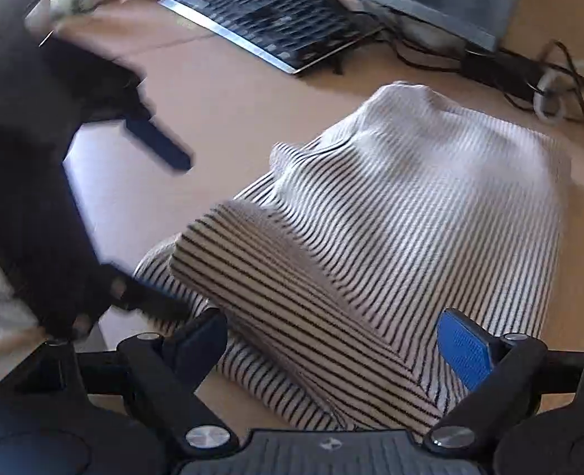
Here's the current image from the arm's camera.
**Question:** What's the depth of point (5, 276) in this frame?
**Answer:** Approx. 12.1 cm.

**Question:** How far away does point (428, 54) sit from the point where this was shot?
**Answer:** Approx. 50.3 cm.

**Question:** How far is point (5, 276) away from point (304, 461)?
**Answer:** Approx. 12.3 cm.

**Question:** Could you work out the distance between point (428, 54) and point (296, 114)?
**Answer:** Approx. 25.0 cm.

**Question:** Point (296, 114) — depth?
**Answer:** Approx. 38.0 cm.

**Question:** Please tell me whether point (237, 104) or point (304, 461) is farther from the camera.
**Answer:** Point (237, 104).

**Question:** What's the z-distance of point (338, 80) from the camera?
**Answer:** Approx. 43.6 cm.

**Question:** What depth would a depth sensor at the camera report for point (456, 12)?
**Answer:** Approx. 32.1 cm.

